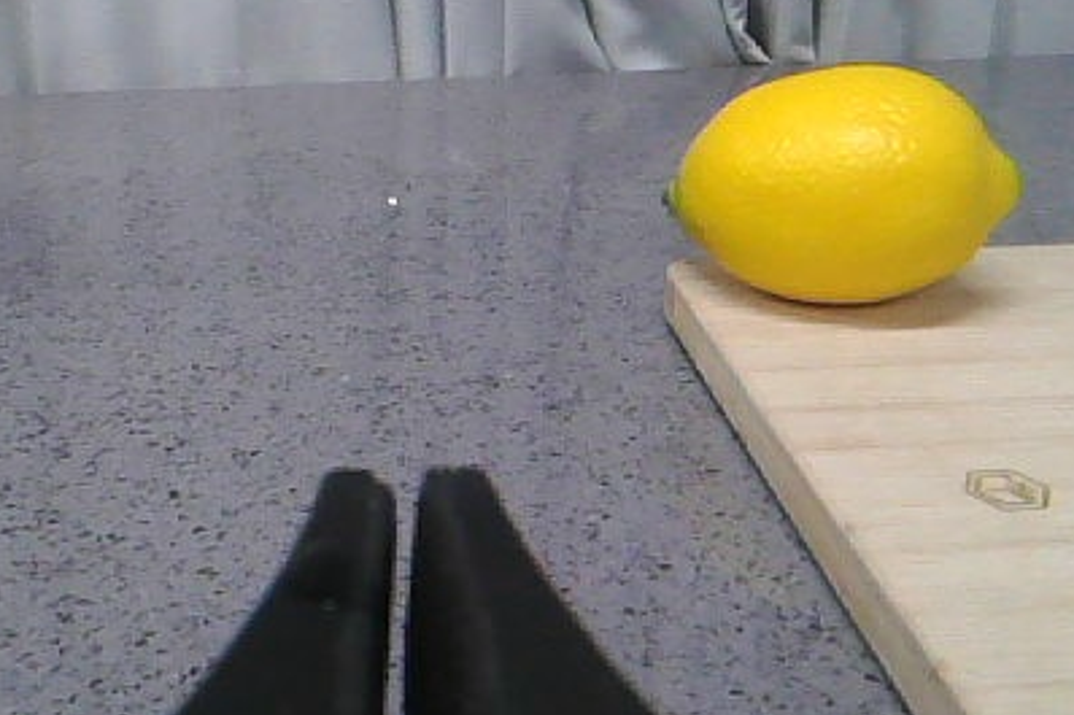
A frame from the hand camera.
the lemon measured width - 2.9 inches
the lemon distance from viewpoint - 13.6 inches
